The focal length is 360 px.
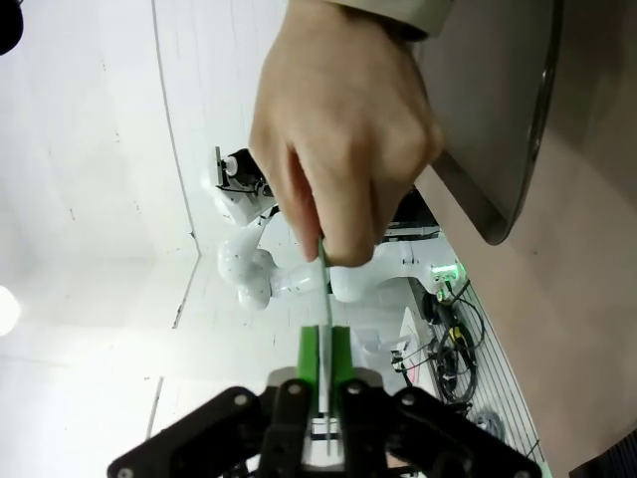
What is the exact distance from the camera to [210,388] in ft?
8.337

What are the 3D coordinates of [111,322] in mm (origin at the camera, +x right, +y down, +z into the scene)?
(-1999, 705, 2985)

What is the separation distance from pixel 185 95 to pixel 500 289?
2.931 m

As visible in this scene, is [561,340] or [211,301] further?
[211,301]

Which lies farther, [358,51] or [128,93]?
[128,93]

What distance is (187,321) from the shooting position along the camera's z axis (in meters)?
3.082

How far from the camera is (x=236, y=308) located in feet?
10.649

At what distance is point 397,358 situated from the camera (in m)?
1.509

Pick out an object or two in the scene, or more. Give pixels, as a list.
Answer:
- edge-on PCB [323,284]

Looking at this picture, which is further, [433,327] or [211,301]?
[211,301]

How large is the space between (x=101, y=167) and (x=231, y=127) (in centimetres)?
141.1

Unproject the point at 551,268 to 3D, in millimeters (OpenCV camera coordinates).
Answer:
(314, 26, 407)

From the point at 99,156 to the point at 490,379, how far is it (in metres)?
3.563

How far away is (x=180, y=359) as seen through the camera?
2.737 m

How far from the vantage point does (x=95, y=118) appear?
267.7 cm

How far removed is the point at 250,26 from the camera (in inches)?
94.92

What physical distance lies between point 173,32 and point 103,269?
8.793 ft

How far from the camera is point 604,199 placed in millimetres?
298
